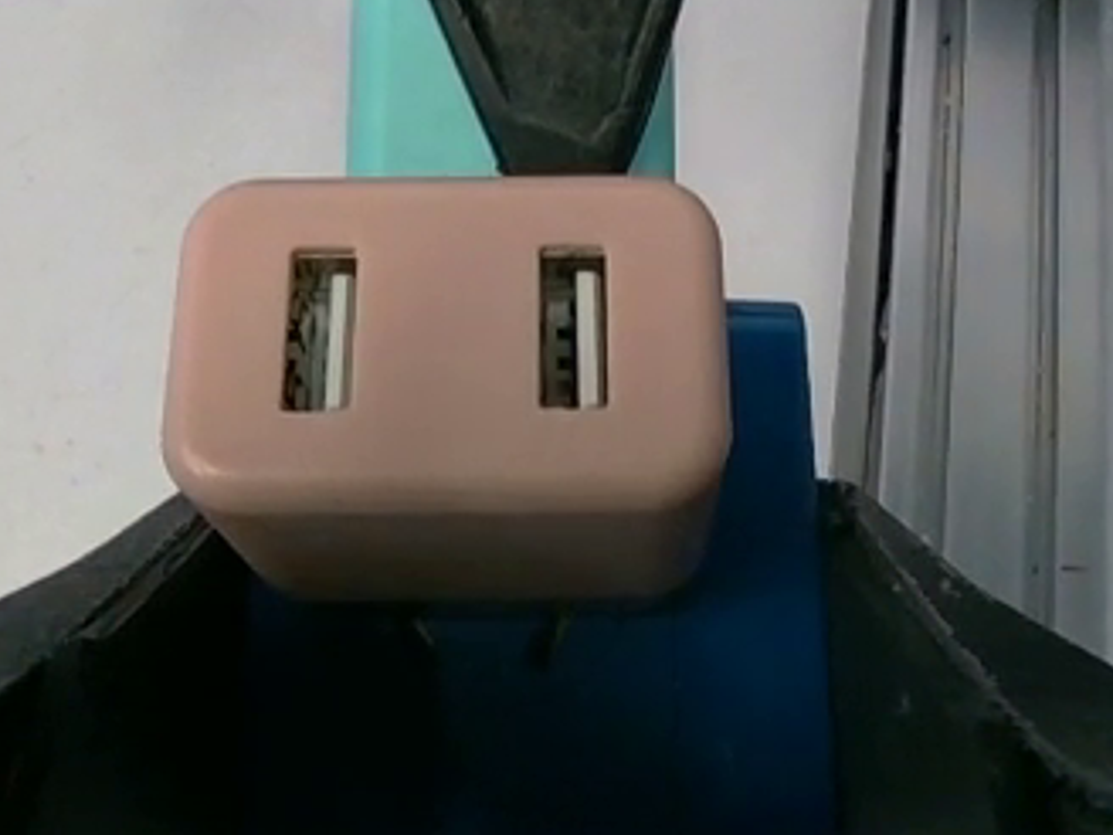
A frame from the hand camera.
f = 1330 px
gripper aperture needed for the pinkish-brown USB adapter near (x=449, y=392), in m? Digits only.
0.039
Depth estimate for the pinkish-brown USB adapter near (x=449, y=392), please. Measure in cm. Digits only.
9.2
